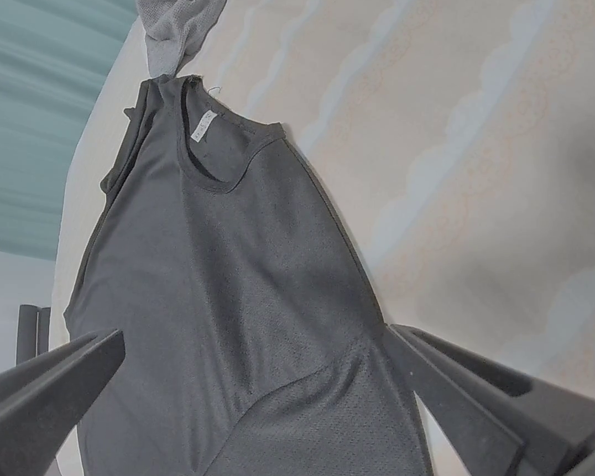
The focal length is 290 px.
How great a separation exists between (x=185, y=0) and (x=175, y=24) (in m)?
0.033

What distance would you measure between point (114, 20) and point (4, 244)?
2102 mm

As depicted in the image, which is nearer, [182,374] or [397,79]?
[397,79]

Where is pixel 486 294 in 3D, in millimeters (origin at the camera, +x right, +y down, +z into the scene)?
(72, 23, 102)

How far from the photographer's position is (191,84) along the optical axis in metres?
0.280

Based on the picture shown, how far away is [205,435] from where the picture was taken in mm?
184

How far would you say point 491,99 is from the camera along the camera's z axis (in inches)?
4.10

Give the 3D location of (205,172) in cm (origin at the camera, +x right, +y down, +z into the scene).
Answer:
(-7.8, -5.6, 23.2)

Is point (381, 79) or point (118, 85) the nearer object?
point (381, 79)

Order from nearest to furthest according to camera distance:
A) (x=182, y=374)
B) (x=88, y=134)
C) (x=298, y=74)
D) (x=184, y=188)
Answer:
1. (x=298, y=74)
2. (x=182, y=374)
3. (x=184, y=188)
4. (x=88, y=134)

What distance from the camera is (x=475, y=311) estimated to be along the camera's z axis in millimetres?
104

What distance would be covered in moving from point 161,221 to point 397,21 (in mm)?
267

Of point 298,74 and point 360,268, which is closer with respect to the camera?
point 360,268

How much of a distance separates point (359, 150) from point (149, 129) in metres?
0.341

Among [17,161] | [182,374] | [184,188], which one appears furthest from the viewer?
[17,161]

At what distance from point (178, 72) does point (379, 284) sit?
37.5 cm

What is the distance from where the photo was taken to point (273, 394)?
0.153m

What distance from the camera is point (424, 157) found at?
0.406ft

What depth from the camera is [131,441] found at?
0.254 meters

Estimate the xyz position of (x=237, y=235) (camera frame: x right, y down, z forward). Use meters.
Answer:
(-0.041, -0.001, 0.193)

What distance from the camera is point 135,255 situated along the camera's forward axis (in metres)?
0.304

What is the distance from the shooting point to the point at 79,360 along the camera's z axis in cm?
6.4

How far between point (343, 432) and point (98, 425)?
41.6 centimetres
